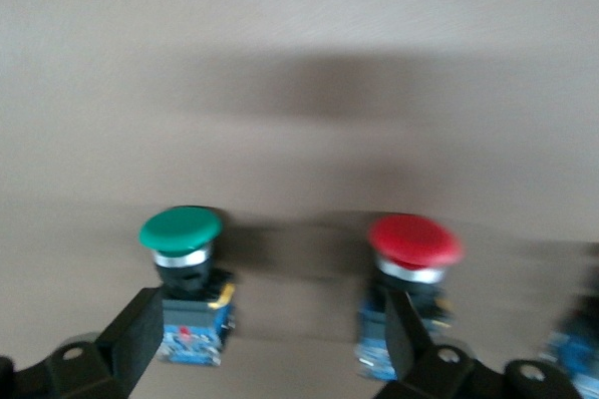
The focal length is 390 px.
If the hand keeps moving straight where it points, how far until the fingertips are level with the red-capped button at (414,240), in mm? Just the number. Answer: 8
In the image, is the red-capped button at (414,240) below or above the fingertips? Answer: above
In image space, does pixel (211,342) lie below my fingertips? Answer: yes
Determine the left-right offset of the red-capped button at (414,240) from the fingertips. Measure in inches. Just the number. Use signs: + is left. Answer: -2.3
